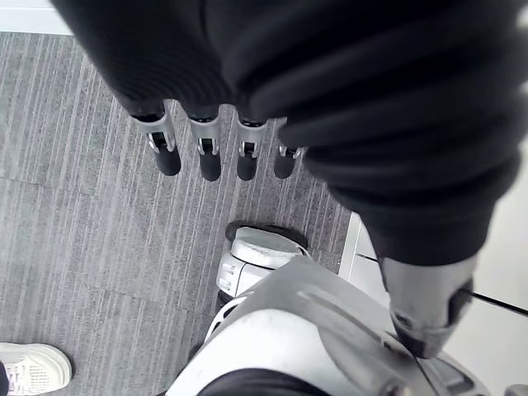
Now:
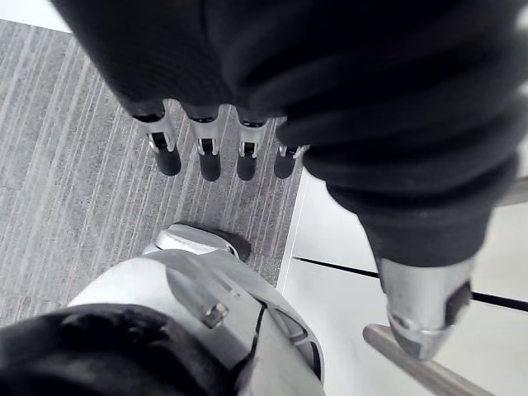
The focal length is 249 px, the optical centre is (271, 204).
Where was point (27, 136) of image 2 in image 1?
[95, 145]
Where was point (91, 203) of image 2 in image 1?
[155, 204]
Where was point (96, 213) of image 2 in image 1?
[160, 213]
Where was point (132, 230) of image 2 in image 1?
[192, 228]
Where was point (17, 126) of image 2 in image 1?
[85, 136]
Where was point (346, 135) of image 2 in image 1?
on the gripper
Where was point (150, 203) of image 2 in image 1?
[206, 201]
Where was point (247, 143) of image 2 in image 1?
on the gripper
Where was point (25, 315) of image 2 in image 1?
[107, 307]
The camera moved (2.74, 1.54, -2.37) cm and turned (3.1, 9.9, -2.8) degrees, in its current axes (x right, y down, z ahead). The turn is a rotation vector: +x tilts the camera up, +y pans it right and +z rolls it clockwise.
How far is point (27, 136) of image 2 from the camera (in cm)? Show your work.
Same point in image 1: (95, 145)
Lens distortion: small
Corrected for the turn = (95, 145) rotated by (-3.1, -9.9, 2.8) degrees = (27, 140)
Parallax in y = 140 − 136 = 4 px, too small to triangulate
Depth by eye ≈ 56.0 cm
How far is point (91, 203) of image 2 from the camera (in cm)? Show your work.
Same point in image 1: (155, 204)
Lens distortion: small
Corrected for the turn = (155, 204) rotated by (-3.1, -9.9, 2.8) degrees = (97, 211)
Parallax in y = 211 − 203 = 8 px, too small to triangulate
Depth by eye ≈ 55.5 cm
